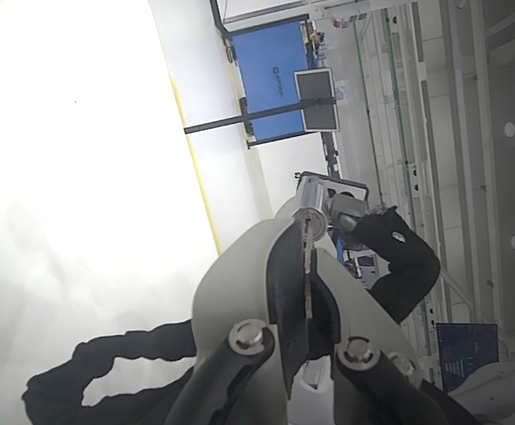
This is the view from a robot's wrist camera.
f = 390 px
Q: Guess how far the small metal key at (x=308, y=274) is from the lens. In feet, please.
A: 0.4
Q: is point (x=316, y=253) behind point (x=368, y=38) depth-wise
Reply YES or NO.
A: NO.
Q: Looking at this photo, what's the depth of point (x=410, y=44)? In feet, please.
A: 17.9
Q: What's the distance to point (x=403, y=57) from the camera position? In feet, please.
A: 18.4
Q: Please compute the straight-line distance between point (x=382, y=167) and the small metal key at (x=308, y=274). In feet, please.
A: 20.1
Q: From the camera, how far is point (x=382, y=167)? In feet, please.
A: 19.3
